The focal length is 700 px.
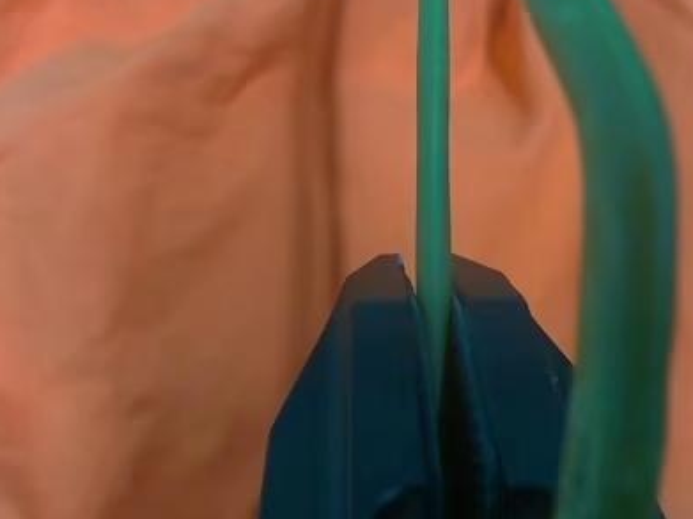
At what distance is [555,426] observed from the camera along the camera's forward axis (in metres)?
0.063

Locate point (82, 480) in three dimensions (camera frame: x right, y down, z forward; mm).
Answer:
(-51, 43, 139)

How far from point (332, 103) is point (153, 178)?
4.4cm

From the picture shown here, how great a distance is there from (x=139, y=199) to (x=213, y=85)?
34 millimetres

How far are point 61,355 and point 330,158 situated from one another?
0.071 meters

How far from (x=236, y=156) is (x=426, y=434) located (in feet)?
0.359

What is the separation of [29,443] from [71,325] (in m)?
0.025

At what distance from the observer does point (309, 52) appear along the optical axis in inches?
6.66

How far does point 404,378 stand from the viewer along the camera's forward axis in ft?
0.222

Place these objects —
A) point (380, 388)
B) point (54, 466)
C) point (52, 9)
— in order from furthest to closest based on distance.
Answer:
1. point (52, 9)
2. point (54, 466)
3. point (380, 388)

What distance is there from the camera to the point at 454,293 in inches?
3.13

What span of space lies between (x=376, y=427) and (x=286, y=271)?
8.8cm

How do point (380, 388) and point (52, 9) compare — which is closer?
point (380, 388)

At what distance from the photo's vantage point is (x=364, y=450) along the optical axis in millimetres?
62

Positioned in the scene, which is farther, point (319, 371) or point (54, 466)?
point (54, 466)

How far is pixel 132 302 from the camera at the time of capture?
0.147 m

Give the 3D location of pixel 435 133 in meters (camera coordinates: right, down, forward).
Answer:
(0.012, -0.016, 0.091)

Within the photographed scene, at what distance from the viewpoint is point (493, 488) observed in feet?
0.196

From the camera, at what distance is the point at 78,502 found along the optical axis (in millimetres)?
138

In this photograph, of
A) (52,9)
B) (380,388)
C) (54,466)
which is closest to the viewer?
(380,388)

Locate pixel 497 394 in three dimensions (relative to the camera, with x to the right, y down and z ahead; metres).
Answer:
(0.014, 0.013, 0.066)

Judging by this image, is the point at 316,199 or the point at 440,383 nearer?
the point at 440,383

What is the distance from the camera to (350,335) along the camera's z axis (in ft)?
0.240
